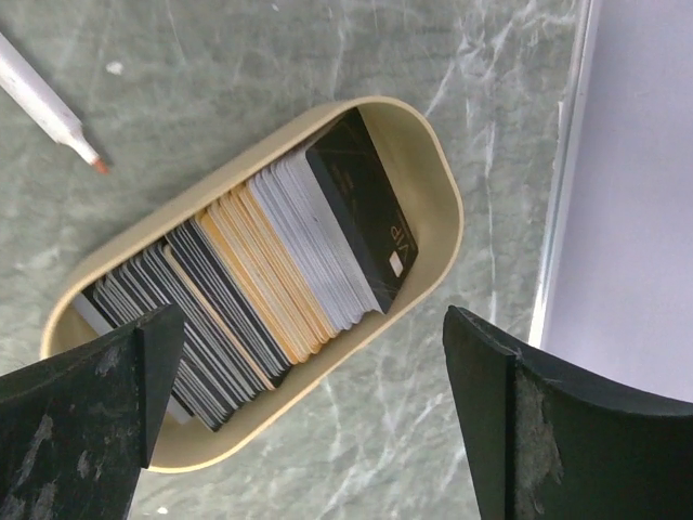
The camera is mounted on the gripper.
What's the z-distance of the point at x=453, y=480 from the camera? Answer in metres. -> around 0.353 m
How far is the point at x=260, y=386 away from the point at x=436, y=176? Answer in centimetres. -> around 13.0 cm
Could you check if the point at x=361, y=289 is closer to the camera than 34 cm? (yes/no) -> yes
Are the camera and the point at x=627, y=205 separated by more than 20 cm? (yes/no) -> yes
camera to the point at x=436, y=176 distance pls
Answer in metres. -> around 0.229 m
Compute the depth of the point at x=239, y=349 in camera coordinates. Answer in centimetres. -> around 20.7 cm
